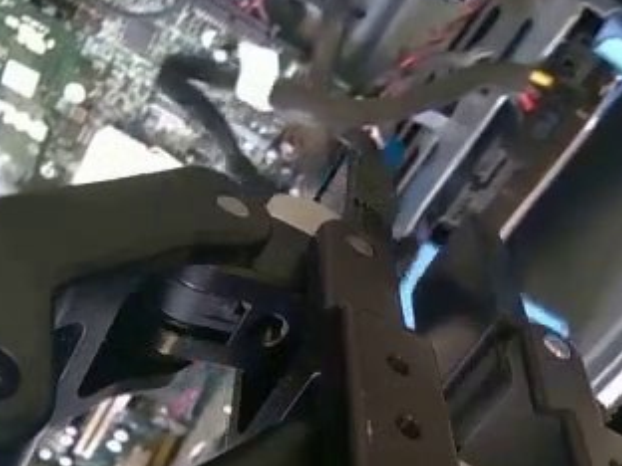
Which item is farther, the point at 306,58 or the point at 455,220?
the point at 306,58

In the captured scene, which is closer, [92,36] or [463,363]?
[463,363]

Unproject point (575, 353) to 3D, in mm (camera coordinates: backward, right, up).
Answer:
(-118, 41, -19)

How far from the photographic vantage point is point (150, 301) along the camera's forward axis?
10.3 cm

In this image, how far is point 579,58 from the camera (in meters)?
0.18

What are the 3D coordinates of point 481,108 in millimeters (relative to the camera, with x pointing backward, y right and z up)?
(-207, 45, 33)

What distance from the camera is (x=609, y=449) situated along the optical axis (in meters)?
0.09

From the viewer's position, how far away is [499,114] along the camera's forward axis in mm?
196

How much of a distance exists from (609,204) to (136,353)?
0.677 feet

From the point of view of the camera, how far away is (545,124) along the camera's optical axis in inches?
7.22

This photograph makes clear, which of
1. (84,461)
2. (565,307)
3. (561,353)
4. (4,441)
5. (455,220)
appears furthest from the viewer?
(84,461)

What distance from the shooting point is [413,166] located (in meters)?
0.25

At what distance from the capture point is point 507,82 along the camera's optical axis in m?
0.18

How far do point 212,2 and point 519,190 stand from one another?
0.17 m

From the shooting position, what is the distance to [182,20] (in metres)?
0.32

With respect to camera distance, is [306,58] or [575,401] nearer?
[575,401]

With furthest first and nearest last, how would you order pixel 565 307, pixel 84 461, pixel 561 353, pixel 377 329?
pixel 84 461, pixel 565 307, pixel 561 353, pixel 377 329

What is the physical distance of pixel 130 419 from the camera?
41.9 centimetres

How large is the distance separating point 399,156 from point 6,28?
0.18 meters

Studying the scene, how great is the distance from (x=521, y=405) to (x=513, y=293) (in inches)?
1.15

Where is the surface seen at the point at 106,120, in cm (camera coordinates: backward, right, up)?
(-34.9, -8.7, 4.8)

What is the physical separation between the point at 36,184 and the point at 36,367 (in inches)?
12.28

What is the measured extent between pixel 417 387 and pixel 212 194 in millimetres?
41
